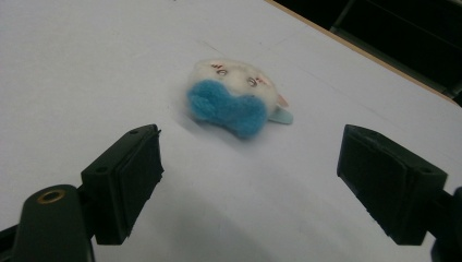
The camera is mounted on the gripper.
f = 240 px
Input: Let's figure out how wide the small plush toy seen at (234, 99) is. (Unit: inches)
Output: ~1.9 inches
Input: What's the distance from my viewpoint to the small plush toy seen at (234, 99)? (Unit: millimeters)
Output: ~150 millimeters
